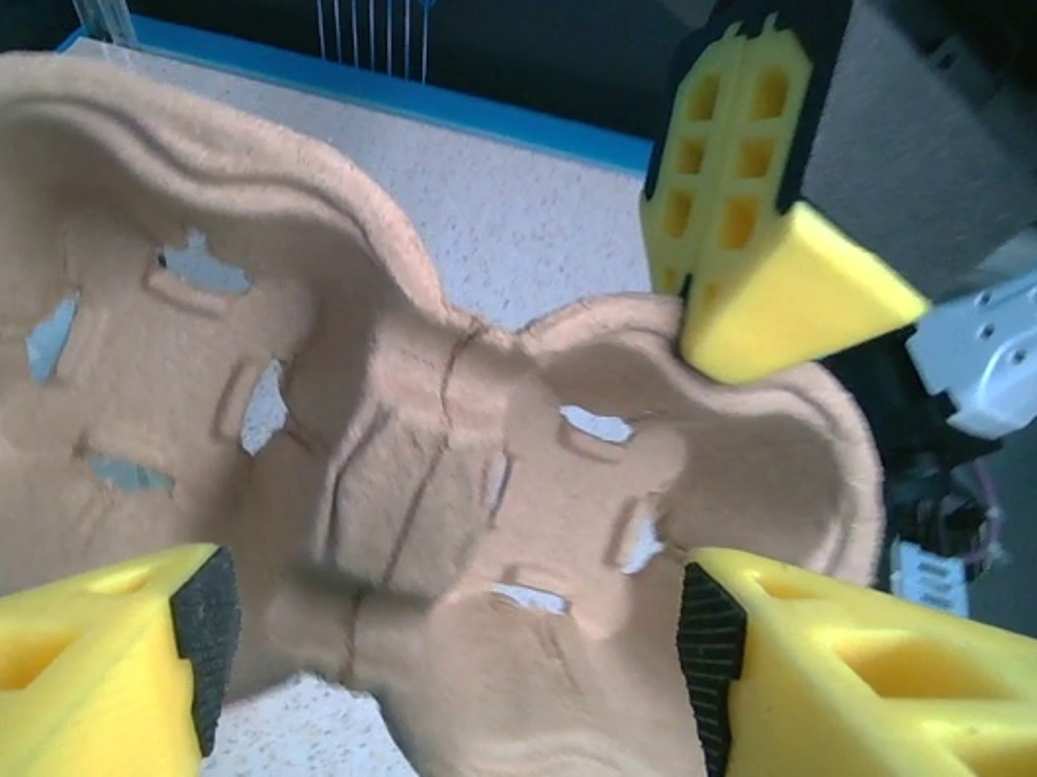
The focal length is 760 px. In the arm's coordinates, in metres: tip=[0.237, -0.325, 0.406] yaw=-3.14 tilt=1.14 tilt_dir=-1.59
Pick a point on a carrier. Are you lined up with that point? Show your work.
Carrier: pixel (364, 425)
Going straight down, the gripper lands at: (434, 695)
Gap right in the picture ~ -0.015 m
Gap up in the picture ~ 0.035 m
Picture right, in the arm's axes = (cos(yaw), sin(yaw)) = (cos(-3.14), sin(-3.14)) = (-1.000, -0.002)
Picture up, in the arm's axes = (-sin(yaw), cos(yaw)) = (0.002, -1.000)
Move = gap right * picture right + gap up * picture up = -0.015 * (-1.000, -0.002) + 0.035 * (0.002, -1.000) = (0.015, -0.035) m
New position = tip + move = (0.237, -0.325) + (0.015, -0.035) = (0.252, -0.360) m
Length of the move = sqrt(0.015**2 + (-0.035)**2) = 0.038 m
Lined up (within 0.02 m)? 0.038 >= 0.02, so no
